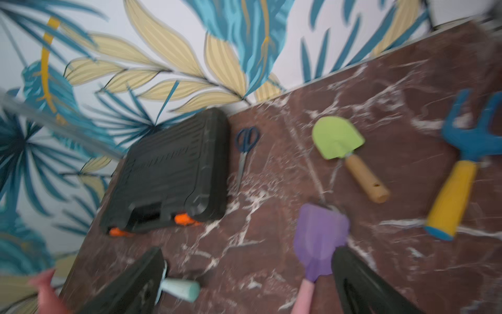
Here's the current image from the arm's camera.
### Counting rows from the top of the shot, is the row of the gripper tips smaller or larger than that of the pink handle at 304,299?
Smaller.

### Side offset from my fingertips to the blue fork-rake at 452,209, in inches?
Right 9.9 in.

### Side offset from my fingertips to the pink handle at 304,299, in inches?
Right 3.2 in.

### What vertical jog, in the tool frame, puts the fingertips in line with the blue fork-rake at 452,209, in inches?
Down 2.5 in.

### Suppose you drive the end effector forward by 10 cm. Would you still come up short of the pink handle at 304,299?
No.

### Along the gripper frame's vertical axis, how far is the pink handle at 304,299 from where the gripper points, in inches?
Down 7.7 in.

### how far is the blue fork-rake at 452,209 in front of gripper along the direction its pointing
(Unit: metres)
0.104 m.

